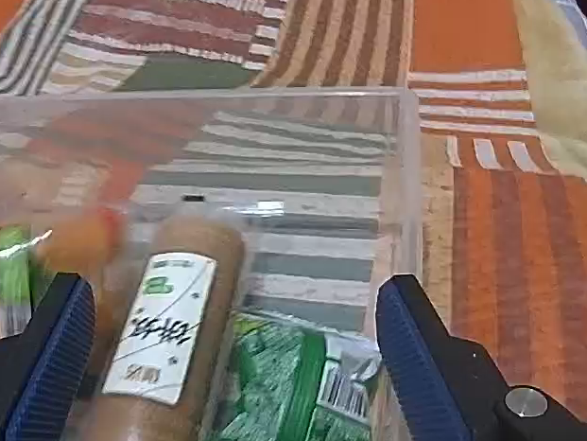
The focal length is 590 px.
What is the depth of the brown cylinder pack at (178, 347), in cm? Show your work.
Physical span ≈ 3.5 cm
Edge pixels: (123, 327), (219, 363)
Apparent span = √((219 − 123)² + (363 − 327)²) = 103 px
Distance = focal length × physical span / apparent span = 590 × 3.5 / 103 = 20.0 cm
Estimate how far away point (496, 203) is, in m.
0.242
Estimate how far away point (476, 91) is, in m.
0.424
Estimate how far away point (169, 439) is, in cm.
16.1
